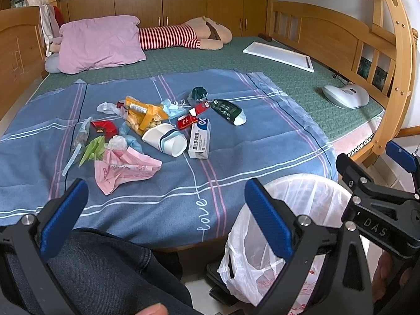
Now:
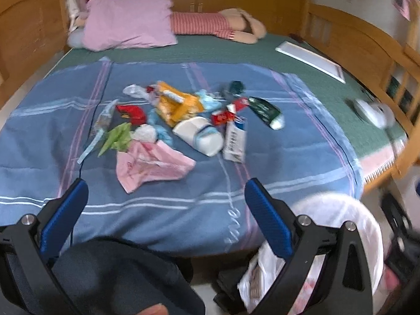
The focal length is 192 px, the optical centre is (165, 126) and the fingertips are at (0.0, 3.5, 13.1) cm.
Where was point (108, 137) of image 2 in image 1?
[86, 150]
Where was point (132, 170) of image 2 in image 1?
[108, 175]
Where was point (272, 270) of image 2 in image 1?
[241, 250]
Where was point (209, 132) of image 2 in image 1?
[173, 136]
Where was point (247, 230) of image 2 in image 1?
[218, 218]
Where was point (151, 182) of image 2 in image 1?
[125, 184]
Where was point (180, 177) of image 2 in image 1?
[149, 177]
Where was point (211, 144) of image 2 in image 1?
[175, 146]
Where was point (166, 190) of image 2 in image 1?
[139, 189]
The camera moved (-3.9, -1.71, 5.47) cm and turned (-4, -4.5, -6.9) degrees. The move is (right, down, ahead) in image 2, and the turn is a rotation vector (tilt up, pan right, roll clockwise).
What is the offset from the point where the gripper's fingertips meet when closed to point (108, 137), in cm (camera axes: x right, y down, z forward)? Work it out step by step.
In image 1: (86, 150)
Lens distortion: small
Without the rotation = (86, 150) rotated by (4, 4.5, 6.9) degrees = (102, 128)
Disparity in y = 128 − 137 = -9 px, too small to triangulate
Depth by eye ≈ 37.2 cm
Right of the camera ≈ -11.5 cm
Down from the camera ≈ 2.3 cm
From the fingertips = (right, down, depth) − fingertips = (-11.5, 2.3, 37.2) − (0.0, 3.5, 13.1) = (-11.5, -1.2, 24.1) cm
Would closing now pinch that exact spot? no
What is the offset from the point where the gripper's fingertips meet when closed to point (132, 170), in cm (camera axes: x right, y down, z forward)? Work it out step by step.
In image 1: (108, 175)
Lens distortion: too large to triangulate
Depth by eye ≈ 33.1 cm
Right of the camera ≈ -5.9 cm
Down from the camera ≈ 7.9 cm
From the fingertips = (right, down, depth) − fingertips = (-5.9, 7.9, 33.1) − (0.0, 3.5, 13.1) = (-5.9, 4.4, 20.0) cm
Would closing now pinch that exact spot? no
